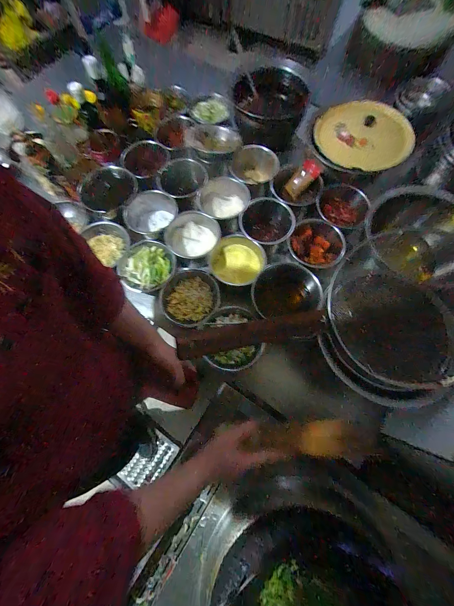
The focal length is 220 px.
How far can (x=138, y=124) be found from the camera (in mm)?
767

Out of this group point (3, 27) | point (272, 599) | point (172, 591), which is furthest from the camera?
point (3, 27)

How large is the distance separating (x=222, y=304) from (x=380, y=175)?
22.54 inches

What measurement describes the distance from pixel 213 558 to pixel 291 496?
224mm

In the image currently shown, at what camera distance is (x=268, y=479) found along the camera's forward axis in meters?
0.56

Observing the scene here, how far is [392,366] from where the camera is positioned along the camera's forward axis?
487 mm

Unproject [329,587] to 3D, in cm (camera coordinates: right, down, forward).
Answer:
(20.1, 55.7, 43.8)

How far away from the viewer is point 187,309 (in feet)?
2.08

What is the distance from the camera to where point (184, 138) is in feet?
2.31

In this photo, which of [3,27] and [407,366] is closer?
[407,366]

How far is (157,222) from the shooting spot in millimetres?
754

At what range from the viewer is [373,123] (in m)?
0.64

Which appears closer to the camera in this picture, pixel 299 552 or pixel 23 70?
pixel 299 552

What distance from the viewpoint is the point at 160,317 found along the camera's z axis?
62.3cm

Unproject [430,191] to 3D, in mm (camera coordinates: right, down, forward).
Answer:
(516, -281, 566)

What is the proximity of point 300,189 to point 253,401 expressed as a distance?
0.67 m

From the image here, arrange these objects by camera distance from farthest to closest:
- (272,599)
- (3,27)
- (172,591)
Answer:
1. (3,27)
2. (172,591)
3. (272,599)

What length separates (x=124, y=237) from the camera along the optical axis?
718mm

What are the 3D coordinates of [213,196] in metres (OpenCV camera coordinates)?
(-0.046, -0.359, 0.757)

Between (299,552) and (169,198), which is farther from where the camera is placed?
(169,198)

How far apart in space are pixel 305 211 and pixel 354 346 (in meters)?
0.41

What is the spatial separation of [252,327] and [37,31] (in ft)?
3.27

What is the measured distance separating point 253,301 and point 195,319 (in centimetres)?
16.8
